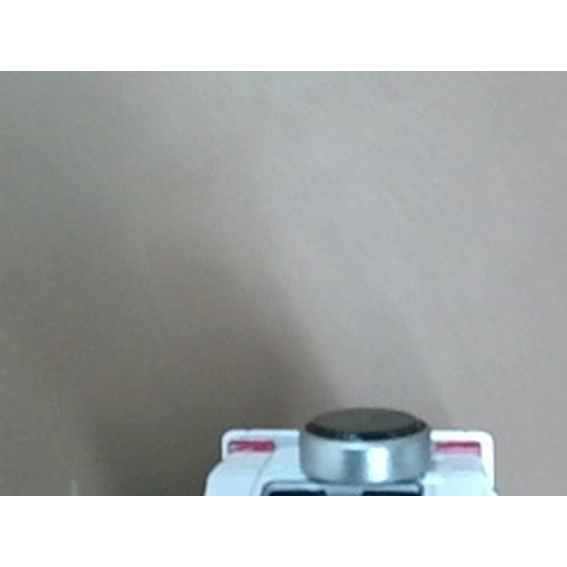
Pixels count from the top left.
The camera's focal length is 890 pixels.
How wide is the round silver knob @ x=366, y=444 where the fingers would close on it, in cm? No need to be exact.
~2 centimetres

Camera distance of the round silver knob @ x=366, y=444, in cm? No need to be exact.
~15 centimetres

